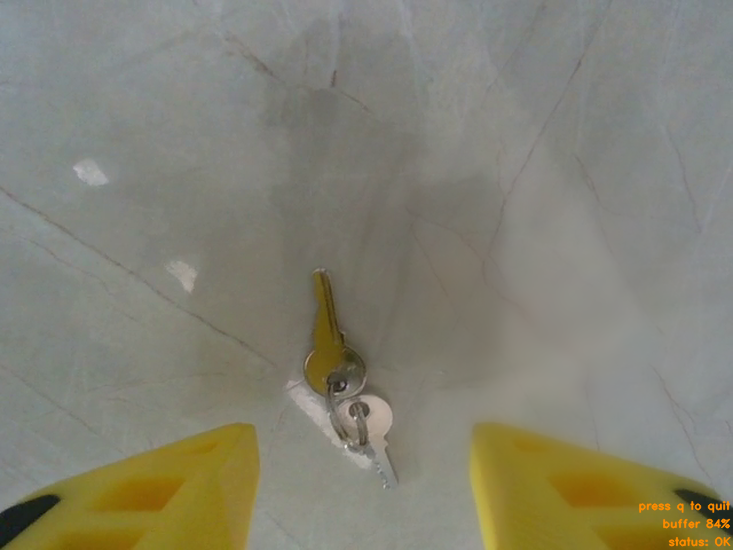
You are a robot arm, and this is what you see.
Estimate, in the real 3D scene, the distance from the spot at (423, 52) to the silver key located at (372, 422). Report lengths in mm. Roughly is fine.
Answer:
Approx. 79 mm.
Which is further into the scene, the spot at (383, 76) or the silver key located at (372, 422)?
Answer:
The silver key located at (372, 422).
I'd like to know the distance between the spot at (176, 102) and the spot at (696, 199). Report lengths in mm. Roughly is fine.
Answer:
Approx. 102 mm.
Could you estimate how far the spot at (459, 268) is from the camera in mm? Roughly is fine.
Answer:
Approx. 93 mm.
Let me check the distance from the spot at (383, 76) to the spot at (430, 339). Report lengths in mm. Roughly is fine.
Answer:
Approx. 54 mm.
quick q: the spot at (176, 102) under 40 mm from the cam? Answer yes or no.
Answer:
No.
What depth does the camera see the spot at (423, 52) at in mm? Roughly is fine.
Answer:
Approx. 79 mm.
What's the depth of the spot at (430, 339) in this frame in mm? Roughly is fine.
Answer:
Approx. 98 mm.
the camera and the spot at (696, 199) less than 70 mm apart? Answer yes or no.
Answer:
No.
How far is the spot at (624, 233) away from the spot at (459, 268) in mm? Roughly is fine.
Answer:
Approx. 34 mm.
